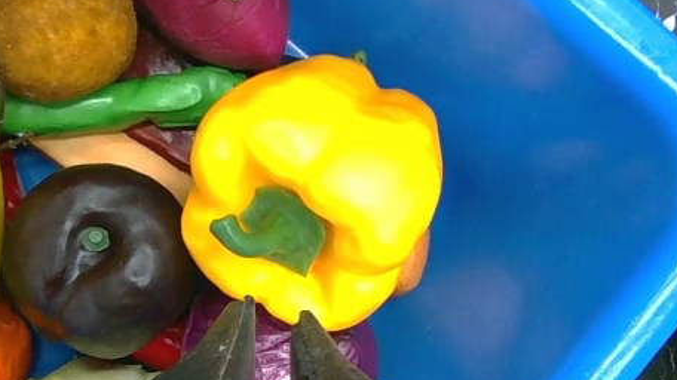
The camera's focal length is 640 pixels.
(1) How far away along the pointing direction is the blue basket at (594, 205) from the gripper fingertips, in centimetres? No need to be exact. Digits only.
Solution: 5
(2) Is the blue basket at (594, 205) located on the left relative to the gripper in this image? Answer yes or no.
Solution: No
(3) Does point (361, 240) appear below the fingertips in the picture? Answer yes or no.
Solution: No
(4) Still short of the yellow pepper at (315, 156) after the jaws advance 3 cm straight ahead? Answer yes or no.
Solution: Yes
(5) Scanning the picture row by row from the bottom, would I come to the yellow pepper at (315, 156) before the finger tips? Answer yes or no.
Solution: No
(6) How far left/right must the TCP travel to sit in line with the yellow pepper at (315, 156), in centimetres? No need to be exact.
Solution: right by 1
